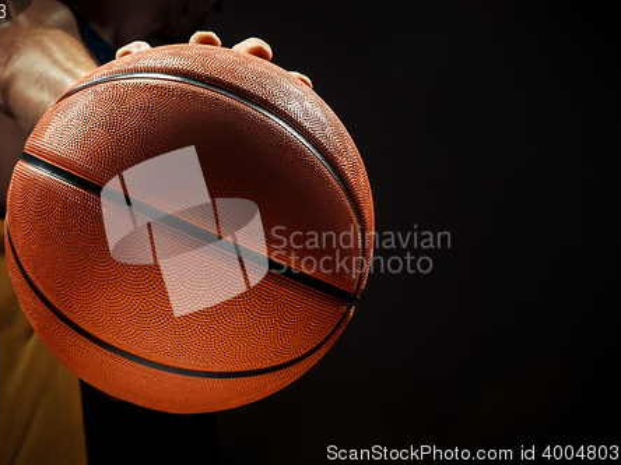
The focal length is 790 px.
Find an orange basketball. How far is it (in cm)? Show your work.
Position in the image: (188, 229)
Opposite edges: (59, 358), (319, 98)
Size in the image = sqrt((319 - 59)^2 + (358 - 98)^2) = 368 px
True size ≈ 24.0 cm
Depth = focal length * true size / size in the image = 790 * 24.0 / 368 = 51.5 cm
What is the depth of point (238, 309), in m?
0.512
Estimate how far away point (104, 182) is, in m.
0.507
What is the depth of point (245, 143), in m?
0.509
